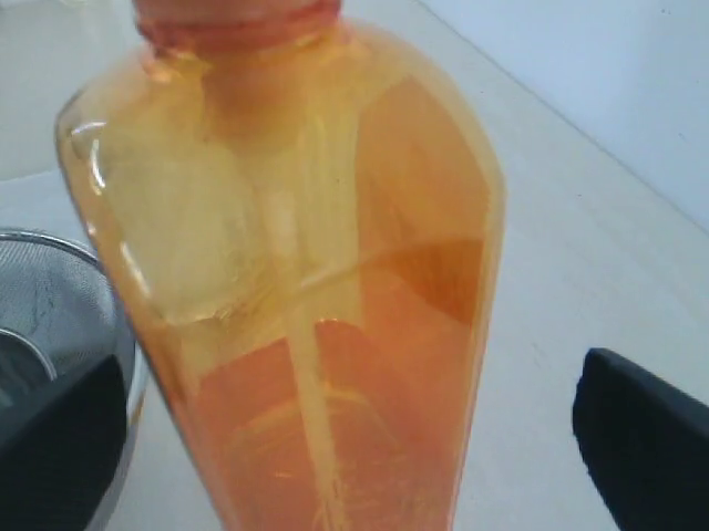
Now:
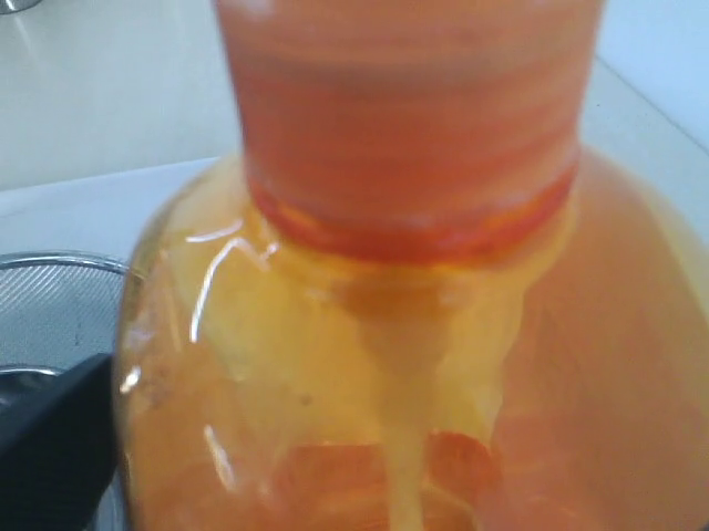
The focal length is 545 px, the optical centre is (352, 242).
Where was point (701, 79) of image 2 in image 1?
[561, 59]
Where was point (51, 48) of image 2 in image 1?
out of view
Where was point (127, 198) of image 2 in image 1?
[47, 196]
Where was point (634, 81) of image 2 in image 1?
[512, 68]
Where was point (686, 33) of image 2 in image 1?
[546, 21]
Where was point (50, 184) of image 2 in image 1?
out of view
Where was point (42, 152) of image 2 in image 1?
out of view
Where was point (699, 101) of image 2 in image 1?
[562, 78]
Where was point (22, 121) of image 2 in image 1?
out of view
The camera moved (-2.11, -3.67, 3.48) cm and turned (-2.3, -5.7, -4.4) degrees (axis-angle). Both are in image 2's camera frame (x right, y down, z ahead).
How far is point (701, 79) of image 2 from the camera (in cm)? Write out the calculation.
Match in image 1: (561, 59)
Lens distortion: small
With the camera's turn undone = (561, 59) rotated by (2.3, 5.7, 4.4) degrees = (645, 45)
Shift in x = 645 − 701 = -56 px
Pixels from centre = 645 − 352 = 293 px
Depth = (focal length × move right − pixels from centre × move ahead) / shift = (545 × (-2.11) − 293 × 3.48) / (-56) = (-1149.95 − 1019.64) / (-56) = -2169.59 / (-56) = 38.7 cm
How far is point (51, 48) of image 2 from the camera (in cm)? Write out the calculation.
Match in image 1: out of view, so can't triangulate
Depth ≈ 61.5 cm
